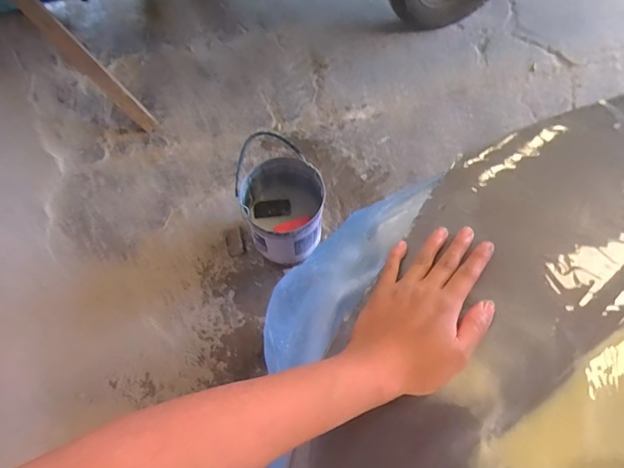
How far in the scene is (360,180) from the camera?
1.723 metres

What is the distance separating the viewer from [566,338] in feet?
1.194

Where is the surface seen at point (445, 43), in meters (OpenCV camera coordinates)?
(0.688, -0.985, 2.008)

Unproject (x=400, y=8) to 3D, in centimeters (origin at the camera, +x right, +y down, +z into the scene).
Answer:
(43.9, -112.8, 194.0)

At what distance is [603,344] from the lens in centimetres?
35.4

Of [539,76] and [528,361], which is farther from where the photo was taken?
[539,76]

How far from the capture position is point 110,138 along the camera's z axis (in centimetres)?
196.5

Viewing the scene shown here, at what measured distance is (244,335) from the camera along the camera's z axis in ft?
4.759

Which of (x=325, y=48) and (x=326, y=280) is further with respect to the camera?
(x=325, y=48)

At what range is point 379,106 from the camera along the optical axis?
188.3 cm

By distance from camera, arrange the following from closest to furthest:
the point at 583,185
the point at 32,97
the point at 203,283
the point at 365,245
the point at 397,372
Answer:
the point at 397,372 → the point at 583,185 → the point at 365,245 → the point at 203,283 → the point at 32,97

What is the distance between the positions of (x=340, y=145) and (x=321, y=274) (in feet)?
3.828

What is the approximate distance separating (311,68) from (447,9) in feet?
2.433

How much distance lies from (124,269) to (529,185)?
5.107 ft

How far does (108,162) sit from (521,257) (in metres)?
1.857

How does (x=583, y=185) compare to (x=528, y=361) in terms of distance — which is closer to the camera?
(x=528, y=361)

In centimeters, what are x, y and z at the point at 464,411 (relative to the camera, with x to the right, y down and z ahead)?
(13.8, 16.1, 35.7)

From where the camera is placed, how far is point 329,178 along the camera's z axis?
170.2 cm

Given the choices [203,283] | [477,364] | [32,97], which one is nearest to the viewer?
[477,364]

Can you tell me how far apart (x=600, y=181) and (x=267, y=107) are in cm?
166.8

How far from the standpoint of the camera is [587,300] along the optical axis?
37.3 cm

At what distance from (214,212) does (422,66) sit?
1.260 metres

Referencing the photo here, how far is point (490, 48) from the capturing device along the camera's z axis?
2.010 m
